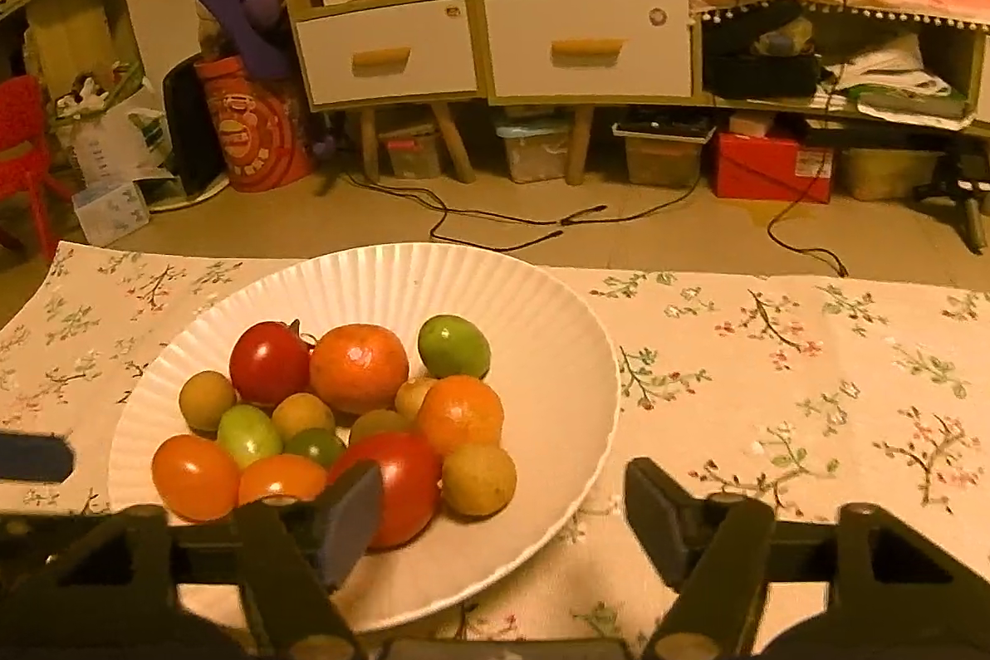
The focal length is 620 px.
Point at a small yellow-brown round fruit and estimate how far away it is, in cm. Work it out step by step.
Pixel: (477, 474)
Edge pixels: (443, 480), (516, 480)
Size in the image = 516 - 443 = 73 px
Physical size ≈ 2.3 cm
Depth = focal length × physical size / size in the image = 620 × 2.3 / 73 = 19.5 cm
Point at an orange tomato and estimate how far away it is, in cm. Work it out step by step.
Pixel: (459, 410)
Edge pixels: (416, 422), (502, 404)
Size in the image = √((502 - 416)² + (422 - 404)²) = 88 px
Physical size ≈ 3.1 cm
Depth = focal length × physical size / size in the image = 620 × 3.1 / 88 = 21.8 cm
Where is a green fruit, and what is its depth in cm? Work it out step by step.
Pixel: (450, 346)
Edge pixels: (418, 347), (489, 347)
Size in the image = 489 - 418 = 71 px
Physical size ≈ 2.9 cm
Depth = focal length × physical size / size in the image = 620 × 2.9 / 71 = 25.3 cm
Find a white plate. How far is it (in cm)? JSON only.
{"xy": [551, 377], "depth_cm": 24.7}
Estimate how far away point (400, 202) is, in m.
1.229
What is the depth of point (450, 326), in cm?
25.0
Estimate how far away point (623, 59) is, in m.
0.988
